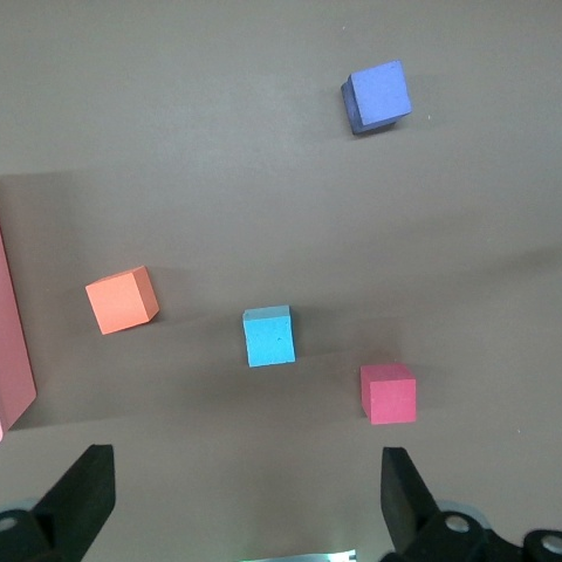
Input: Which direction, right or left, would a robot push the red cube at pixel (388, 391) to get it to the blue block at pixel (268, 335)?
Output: left
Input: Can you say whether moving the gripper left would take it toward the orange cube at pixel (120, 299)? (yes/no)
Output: yes
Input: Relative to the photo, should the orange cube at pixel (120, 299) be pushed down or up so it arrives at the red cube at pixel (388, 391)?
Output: down
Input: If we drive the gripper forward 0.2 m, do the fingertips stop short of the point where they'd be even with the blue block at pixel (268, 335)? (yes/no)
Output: yes
